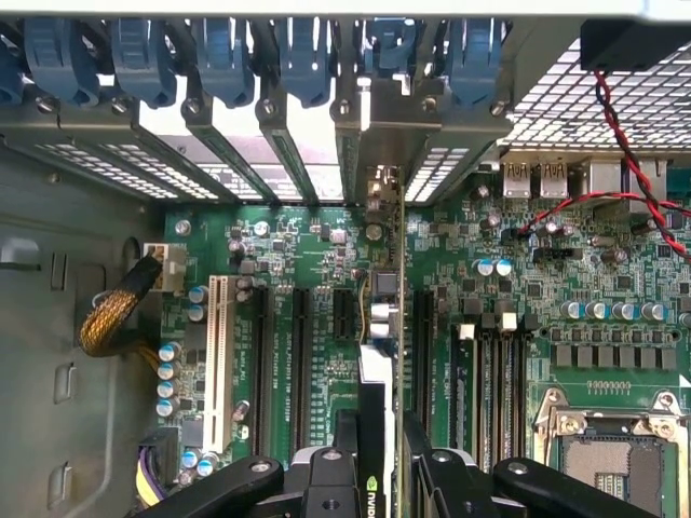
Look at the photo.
<question>Estimate the camera's range to the blue latches at column 220, row 49.</question>
<answer>About 9.7cm from the camera.</answer>
<question>Work out how far the CPU socket at column 611, row 452 is from the camera's viewpoint.</question>
<answer>It's roughly 21.0cm from the lens.</answer>
<question>distance the spot at column 109, row 200 and the blue latches at column 220, row 49</question>
<answer>The distance is about 11.9cm.</answer>
<question>The spot at column 109, row 200 is how far from the camera?</question>
<answer>Around 18.7cm.</answer>
<question>Give me the range from the camera to the spot at column 549, row 146.</question>
<answer>About 18.2cm.</answer>
<question>Based on this photo, what's the distance between the spot at column 526, row 194 and the motherboard at column 517, row 270?</question>
<answer>It comes to 3.9cm.</answer>
